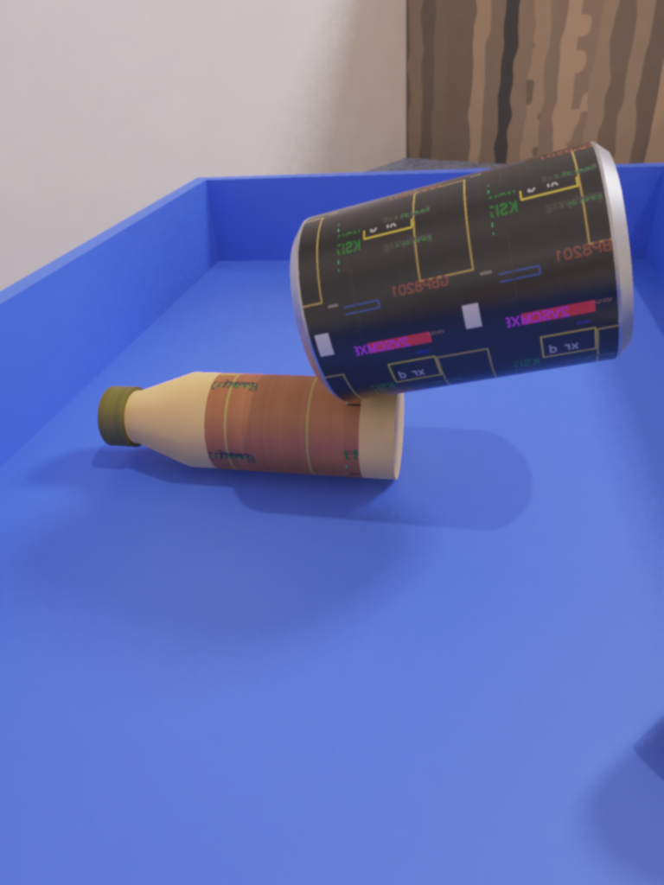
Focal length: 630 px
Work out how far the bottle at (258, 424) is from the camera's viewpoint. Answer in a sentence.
The range from the camera to the bottle at (258, 424) is 277 millimeters.

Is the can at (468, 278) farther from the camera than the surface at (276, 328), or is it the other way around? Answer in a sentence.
Depth comparison of the can at (468, 278) and the surface at (276, 328): the farther is the surface at (276, 328).

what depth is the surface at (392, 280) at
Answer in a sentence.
Along the camera's viewing axis, the surface at (392, 280) is 210 millimeters out.

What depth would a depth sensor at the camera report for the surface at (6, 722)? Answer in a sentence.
From the viewpoint of this photo, the surface at (6, 722) is 201 millimeters away.

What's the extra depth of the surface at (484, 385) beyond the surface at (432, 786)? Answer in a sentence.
Behind the surface at (432, 786), at a greater camera distance, sits the surface at (484, 385), by 188 millimeters.

